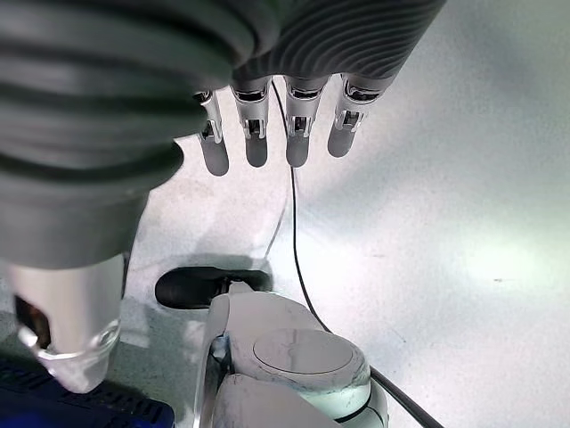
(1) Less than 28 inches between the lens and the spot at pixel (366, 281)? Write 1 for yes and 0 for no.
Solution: 1
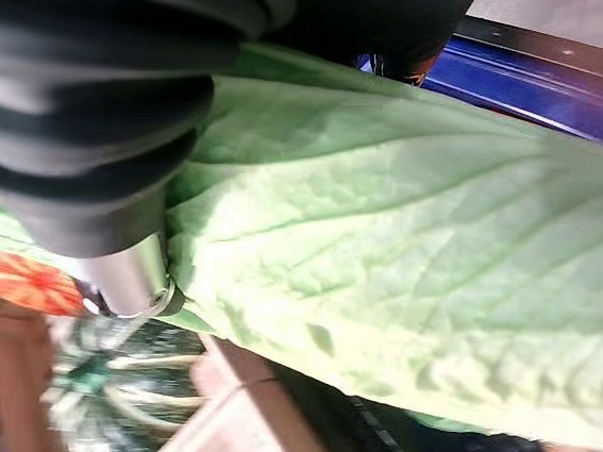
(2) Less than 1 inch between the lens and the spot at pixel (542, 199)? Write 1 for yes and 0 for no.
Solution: 0
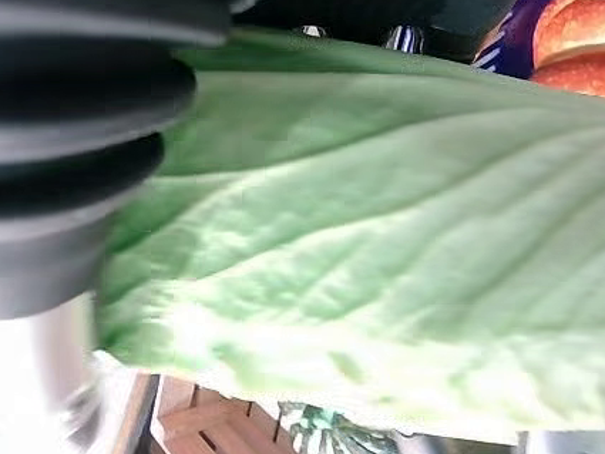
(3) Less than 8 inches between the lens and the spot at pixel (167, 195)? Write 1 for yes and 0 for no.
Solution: 1
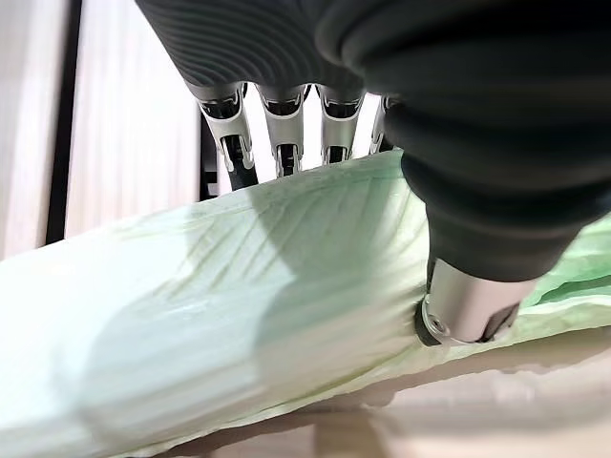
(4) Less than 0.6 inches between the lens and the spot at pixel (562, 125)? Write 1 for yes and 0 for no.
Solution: 0
